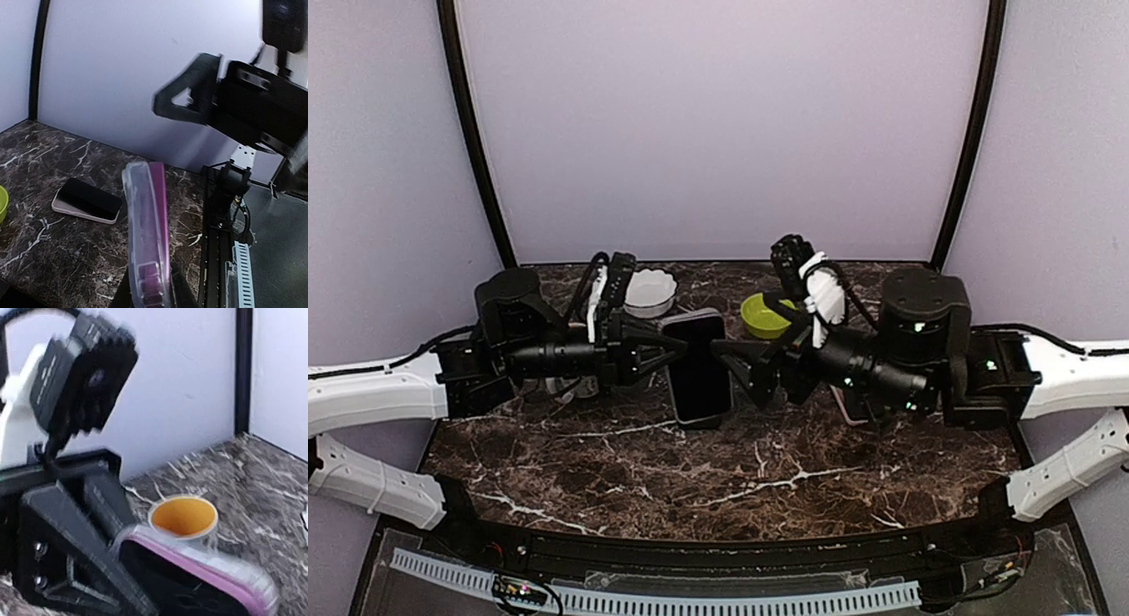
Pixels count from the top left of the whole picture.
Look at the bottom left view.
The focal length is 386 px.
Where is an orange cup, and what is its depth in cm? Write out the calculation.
Location: (182, 519)
Edges: (148, 517), (217, 517)
Span in the image = 217 - 148 = 69 px
Actual span ≈ 8.7 cm
Distance from the camera = focal length × actual span / span in the image = 386 × 8.7 / 69 = 48.7 cm
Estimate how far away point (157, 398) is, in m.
0.799
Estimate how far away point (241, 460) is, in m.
0.828
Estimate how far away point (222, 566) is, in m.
0.141
